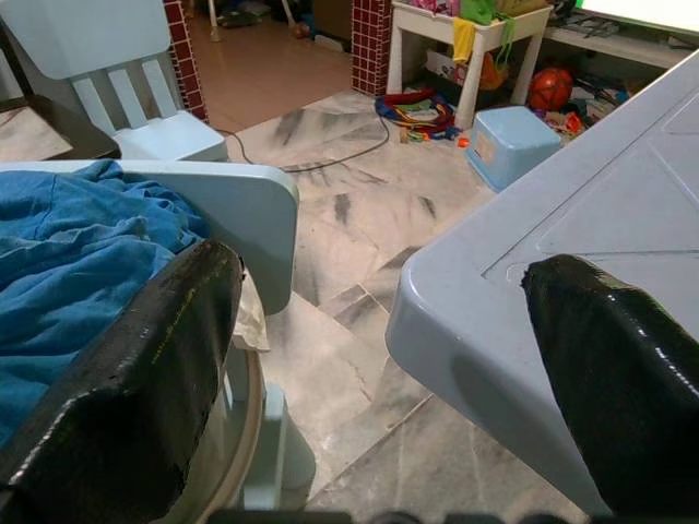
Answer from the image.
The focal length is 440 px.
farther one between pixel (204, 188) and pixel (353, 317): pixel (353, 317)
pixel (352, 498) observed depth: 0.838 metres
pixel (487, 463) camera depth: 0.893 metres
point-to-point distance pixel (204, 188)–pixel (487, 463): 0.781 metres
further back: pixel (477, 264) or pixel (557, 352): pixel (477, 264)
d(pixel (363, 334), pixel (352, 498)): 0.376 metres
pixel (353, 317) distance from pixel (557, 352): 1.058 metres
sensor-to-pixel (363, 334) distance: 1.104 metres
